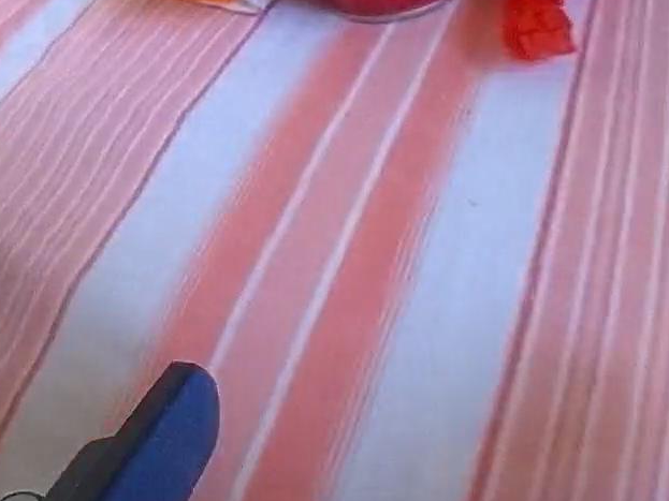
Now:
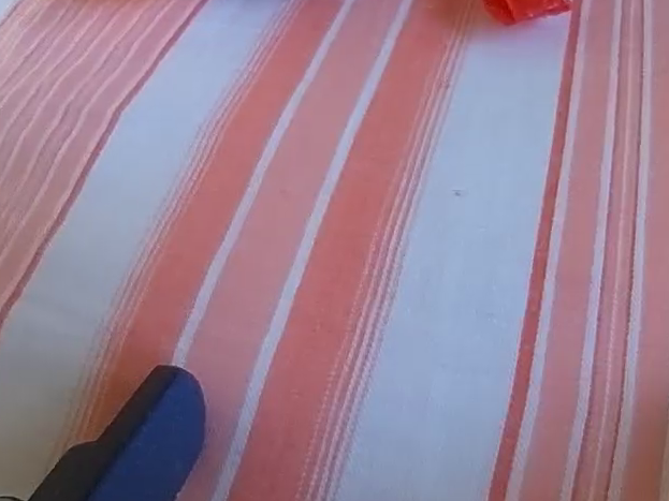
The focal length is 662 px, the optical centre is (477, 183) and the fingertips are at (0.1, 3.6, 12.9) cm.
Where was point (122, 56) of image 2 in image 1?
[186, 67]
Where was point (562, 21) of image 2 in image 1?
[569, 61]
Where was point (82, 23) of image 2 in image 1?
[146, 34]
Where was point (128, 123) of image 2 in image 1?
[191, 128]
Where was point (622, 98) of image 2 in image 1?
[616, 129]
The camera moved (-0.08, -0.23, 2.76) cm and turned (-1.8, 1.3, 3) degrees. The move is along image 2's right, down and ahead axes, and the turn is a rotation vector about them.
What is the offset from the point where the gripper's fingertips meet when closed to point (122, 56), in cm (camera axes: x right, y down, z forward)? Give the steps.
Same point in image 1: (186, 67)
Lens distortion: too large to triangulate
Depth ~ 16.6 cm
Right of the camera ~ -10.1 cm
Down from the camera ~ -3.6 cm
Offset = (right, down, depth) - fingertips = (-10.1, -3.6, 16.6) - (0.1, 3.6, 12.9) = (-10.2, -7.2, 3.7) cm
Between the fingers? no
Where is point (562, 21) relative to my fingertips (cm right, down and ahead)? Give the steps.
Same point in image 1: (569, 61)
Lens distortion: small
Without the rotation = (569, 61) rotated by (1.8, -1.3, -3) degrees = (547, 35)
Disparity in x = 547 - 562 = -15 px
Pixels from centre = 547 - 477 = 70 px
Depth = (focal length * move right - pixels from centre * move ahead) / disparity = (662 * (-0.08) - 70 * 2.76) / (-15) = (-52.96 - 193.2) / (-15) = -246.16 / (-15) = 16.4 cm
Right of the camera = (x - centre x) * depth / focal length = (562 - 477) * 16.4 / 662 = 2.1 cm
Down from the camera = (y - centre y) * depth / focal length = (21 - 183) * 16.4 / 662 = -4.0 cm
Offset = (right, down, depth) - fingertips = (2.1, -4.0, 16.4) - (0.1, 3.6, 12.9) = (2.0, -7.6, 3.5) cm
Between the fingers? no
